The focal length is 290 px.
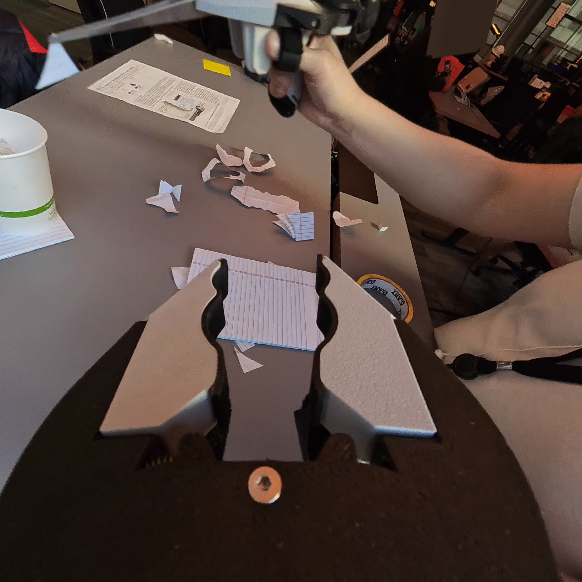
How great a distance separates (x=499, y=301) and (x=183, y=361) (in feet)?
9.117

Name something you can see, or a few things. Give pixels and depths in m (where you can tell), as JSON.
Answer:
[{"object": "white paper cup", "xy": [3, 170], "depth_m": 0.250}, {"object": "printed sheet", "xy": [165, 96], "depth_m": 0.627}, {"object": "small white paper scrap", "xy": [56, 65], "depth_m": 0.202}, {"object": "tweezers", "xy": [125, 20], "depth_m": 0.220}, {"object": "yellow tape roll", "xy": [384, 295]}, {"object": "lined notepad", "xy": [265, 306], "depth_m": 0.376}]

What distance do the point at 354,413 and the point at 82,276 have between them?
14.31 inches

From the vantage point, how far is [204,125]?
1.985ft

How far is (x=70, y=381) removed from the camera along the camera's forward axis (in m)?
0.257

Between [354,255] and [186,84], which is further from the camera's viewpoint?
[186,84]

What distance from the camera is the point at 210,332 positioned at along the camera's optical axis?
0.321ft

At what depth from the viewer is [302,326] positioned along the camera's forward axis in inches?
14.92

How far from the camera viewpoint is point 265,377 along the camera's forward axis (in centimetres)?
32.6

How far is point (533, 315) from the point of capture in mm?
341

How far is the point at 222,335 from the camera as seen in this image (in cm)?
33.3

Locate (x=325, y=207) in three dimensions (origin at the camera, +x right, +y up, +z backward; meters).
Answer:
(0.065, 0.167, -0.572)

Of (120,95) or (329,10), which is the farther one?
(120,95)

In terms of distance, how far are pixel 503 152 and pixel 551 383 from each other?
17.260 ft

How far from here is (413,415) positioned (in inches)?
2.64

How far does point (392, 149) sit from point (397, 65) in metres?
3.372

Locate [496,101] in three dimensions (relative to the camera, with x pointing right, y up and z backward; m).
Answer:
(2.488, 2.311, -3.605)

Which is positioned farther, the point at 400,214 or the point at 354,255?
the point at 400,214
